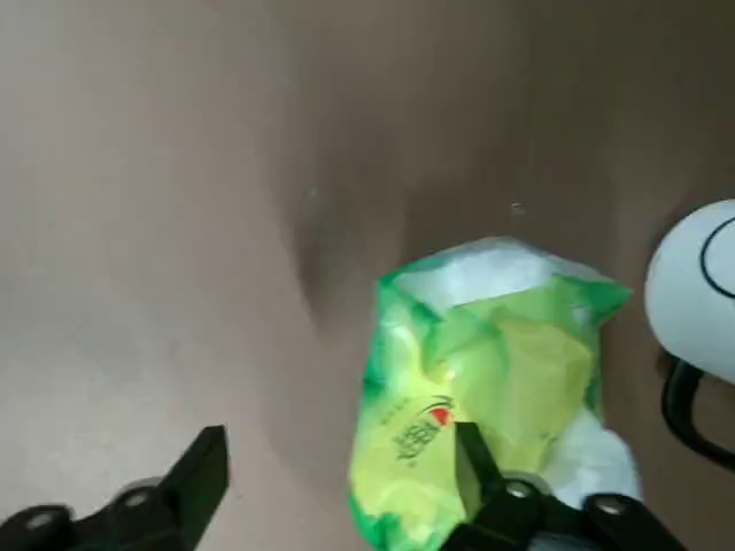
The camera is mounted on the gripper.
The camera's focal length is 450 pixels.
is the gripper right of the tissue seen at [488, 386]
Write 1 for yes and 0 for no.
0
